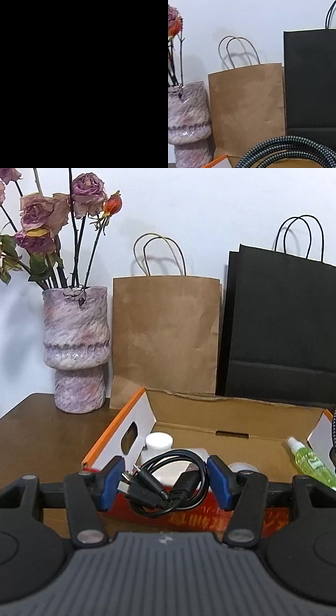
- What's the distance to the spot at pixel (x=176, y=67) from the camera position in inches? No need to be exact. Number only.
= 27
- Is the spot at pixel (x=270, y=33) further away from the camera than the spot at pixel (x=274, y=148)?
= Yes.
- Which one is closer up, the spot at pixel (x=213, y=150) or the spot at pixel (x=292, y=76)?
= spot at pixel (x=292, y=76)
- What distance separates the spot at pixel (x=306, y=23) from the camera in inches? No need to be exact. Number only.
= 21
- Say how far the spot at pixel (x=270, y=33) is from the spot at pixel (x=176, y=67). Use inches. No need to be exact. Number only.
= 12
